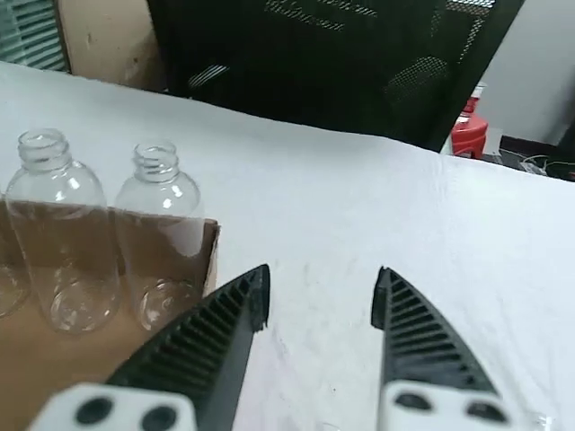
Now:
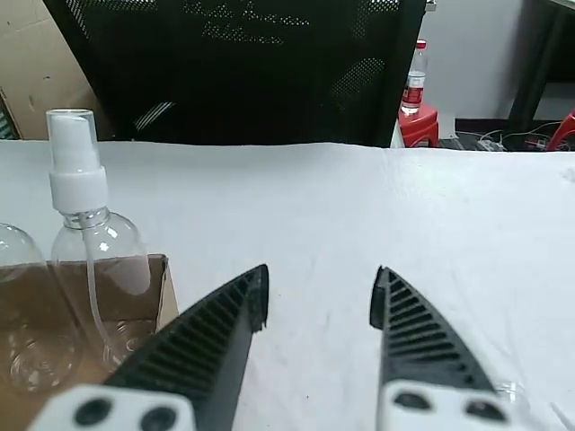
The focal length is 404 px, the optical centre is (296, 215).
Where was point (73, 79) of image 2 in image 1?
[131, 25]
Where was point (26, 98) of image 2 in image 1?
[84, 35]
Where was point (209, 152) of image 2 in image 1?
[263, 125]
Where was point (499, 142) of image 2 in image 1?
[543, 168]
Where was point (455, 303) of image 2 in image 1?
[492, 328]
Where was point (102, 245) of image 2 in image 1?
[166, 202]
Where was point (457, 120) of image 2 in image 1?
[504, 138]
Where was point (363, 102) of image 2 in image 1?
[424, 102]
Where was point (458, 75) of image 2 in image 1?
[515, 91]
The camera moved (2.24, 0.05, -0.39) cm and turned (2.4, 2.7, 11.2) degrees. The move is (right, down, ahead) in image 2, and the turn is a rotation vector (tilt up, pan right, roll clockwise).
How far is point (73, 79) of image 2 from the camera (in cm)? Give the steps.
In image 1: (131, 25)
Lens distortion: small
With the camera's turn undone = (131, 25) rotated by (-2.4, -2.7, -11.2) degrees = (79, 79)
Disparity in x = 79 - 73 = 6 px, too small to triangulate
Estimated depth ~ 121.7 cm
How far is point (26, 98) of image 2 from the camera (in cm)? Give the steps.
In image 1: (84, 35)
Lens distortion: small
With the camera's turn undone = (84, 35) rotated by (-2.4, -2.7, -11.2) degrees = (33, 97)
Disparity in x = 33 - 26 = 7 px, too small to triangulate
Estimated depth ~ 104.1 cm
